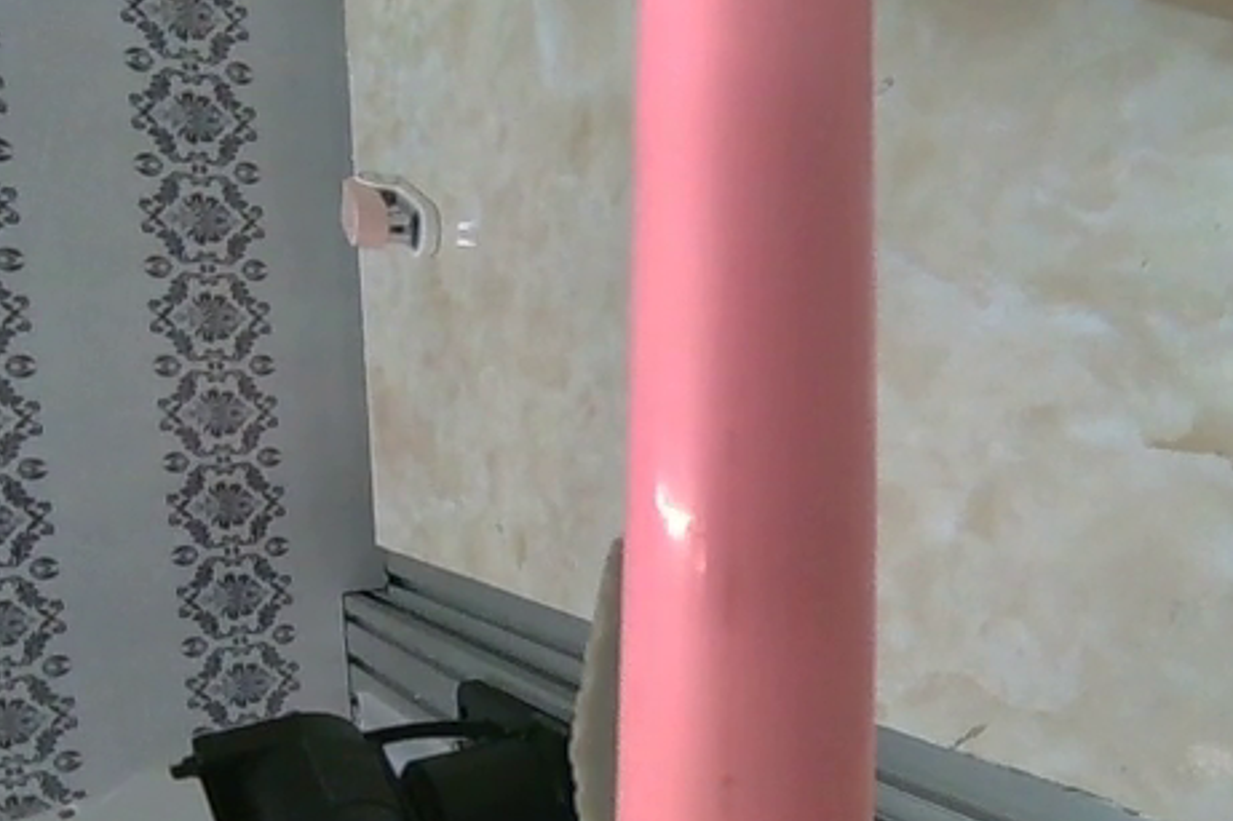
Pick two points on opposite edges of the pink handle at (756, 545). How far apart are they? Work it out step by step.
Actual size ≈ 1.3 cm
Endpoints: (628, 543), (874, 547)
Size in the image = √((874 − 628)² + (547 − 543)²) = 246 px
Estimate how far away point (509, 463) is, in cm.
48.7
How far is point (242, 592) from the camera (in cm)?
68.8
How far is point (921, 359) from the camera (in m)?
0.278
